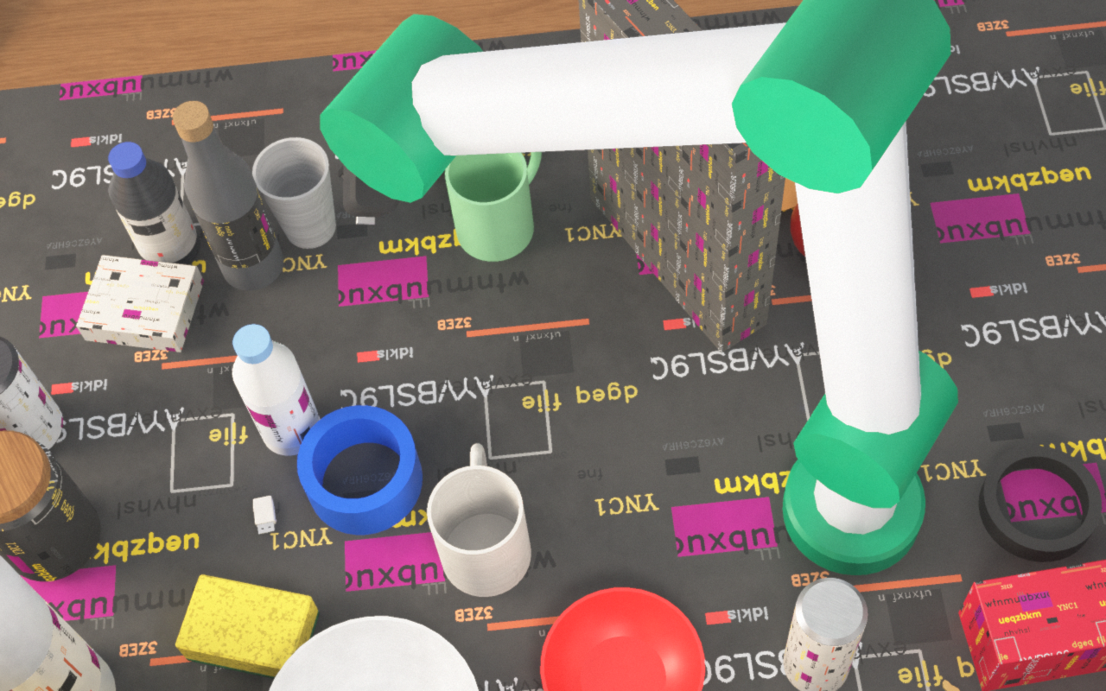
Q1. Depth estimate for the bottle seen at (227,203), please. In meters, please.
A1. 1.35 m.

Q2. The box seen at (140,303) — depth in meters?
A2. 1.44 m.

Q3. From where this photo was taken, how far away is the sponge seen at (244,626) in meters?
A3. 1.27 m.

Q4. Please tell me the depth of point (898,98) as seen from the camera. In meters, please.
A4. 0.85 m.

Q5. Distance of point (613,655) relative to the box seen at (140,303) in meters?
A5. 0.55 m.

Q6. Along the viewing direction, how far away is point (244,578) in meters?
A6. 1.33 m.

